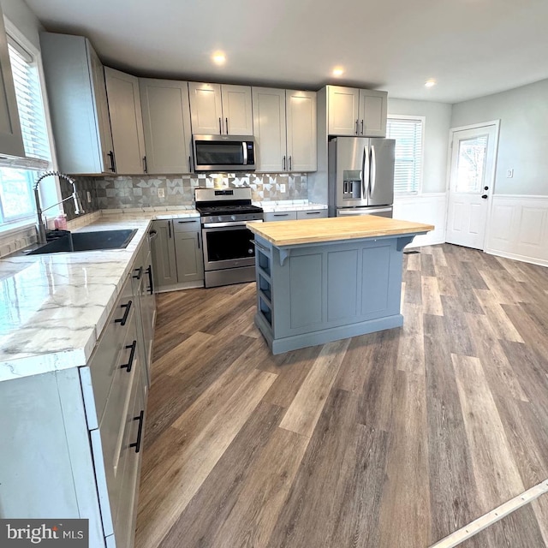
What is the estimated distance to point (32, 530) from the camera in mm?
825

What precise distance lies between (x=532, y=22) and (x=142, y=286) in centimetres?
376

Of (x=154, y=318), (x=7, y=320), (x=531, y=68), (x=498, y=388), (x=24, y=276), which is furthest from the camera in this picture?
(x=531, y=68)

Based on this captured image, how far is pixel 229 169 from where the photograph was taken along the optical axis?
425cm

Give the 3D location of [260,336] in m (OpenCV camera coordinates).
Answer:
(-0.11, 0.52, 2.88)

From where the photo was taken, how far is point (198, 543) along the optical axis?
4.09 ft

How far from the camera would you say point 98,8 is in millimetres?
2463

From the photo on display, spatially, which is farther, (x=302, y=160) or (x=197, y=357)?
(x=302, y=160)

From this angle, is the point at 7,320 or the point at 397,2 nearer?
the point at 7,320

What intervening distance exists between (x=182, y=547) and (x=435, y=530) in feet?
3.02

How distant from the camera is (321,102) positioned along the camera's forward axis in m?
4.49

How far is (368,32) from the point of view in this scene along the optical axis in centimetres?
297

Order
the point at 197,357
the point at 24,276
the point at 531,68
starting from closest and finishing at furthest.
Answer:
1. the point at 24,276
2. the point at 197,357
3. the point at 531,68

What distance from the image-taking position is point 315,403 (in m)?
2.01

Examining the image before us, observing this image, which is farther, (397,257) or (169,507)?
(397,257)

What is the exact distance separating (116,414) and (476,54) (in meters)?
4.52

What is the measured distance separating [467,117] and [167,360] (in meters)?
6.04

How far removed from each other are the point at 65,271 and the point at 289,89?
13.5 feet

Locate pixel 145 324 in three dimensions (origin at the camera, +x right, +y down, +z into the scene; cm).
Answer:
(-81, 32, 218)

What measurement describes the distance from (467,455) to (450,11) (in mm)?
3054

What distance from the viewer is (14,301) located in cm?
108

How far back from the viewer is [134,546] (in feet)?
4.00

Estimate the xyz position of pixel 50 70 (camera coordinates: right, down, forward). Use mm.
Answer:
(-1774, -1618, 2756)
